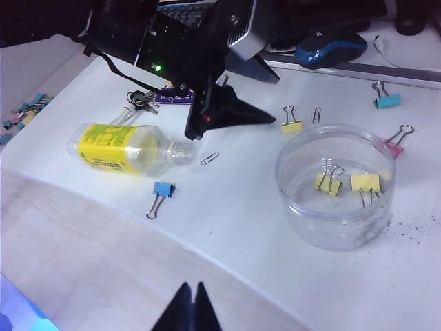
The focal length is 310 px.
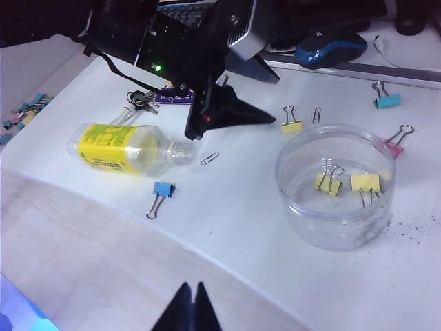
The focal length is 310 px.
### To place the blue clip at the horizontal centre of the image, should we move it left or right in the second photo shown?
Left

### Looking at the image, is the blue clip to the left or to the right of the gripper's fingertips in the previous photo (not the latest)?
Right

